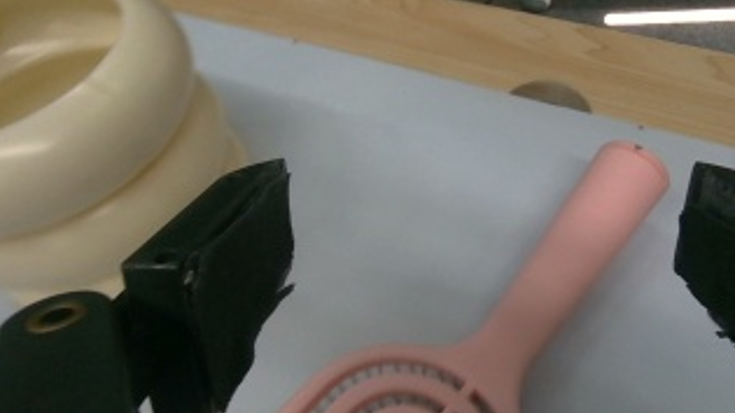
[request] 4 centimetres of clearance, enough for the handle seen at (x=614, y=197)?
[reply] yes
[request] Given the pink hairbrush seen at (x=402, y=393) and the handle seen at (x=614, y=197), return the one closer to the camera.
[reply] the pink hairbrush
